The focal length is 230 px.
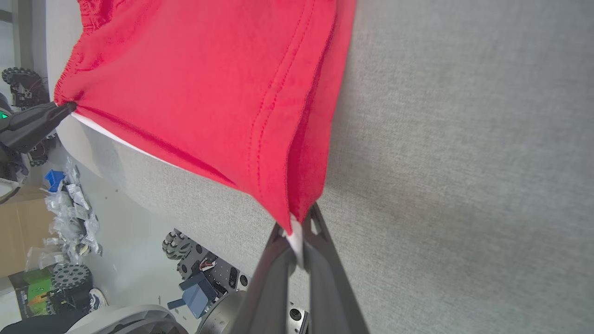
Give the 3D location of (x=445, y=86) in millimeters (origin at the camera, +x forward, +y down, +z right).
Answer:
(105, -46, 70)

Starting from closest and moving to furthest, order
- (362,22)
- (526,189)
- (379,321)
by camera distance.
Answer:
1. (526,189)
2. (362,22)
3. (379,321)

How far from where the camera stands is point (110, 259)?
3.548 ft

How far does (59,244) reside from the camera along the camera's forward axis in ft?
4.347

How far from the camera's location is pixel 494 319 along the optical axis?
111 mm

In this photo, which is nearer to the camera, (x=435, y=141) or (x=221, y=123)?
(x=435, y=141)

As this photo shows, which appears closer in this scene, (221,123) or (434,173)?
(434,173)

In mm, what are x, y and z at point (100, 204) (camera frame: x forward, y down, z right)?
(1054, 89, -921)

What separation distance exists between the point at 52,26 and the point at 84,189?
1006 millimetres

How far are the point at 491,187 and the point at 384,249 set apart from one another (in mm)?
62

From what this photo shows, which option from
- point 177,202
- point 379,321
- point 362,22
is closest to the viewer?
point 362,22

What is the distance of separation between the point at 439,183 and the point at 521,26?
7.3 cm

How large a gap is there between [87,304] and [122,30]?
1.633 m

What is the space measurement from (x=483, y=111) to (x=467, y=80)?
0.052ft

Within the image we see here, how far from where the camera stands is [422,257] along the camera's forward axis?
0.124 meters

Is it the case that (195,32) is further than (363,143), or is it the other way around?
(195,32)

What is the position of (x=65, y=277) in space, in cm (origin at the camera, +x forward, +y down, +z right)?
(118.4, 49.6, -124.5)

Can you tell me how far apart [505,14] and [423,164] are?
7.1cm

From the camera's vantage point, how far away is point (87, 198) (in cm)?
111.0

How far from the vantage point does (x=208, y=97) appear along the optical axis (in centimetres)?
16.1

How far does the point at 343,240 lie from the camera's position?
0.147 metres

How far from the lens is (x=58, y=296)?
44.49 inches

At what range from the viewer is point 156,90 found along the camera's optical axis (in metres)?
0.189
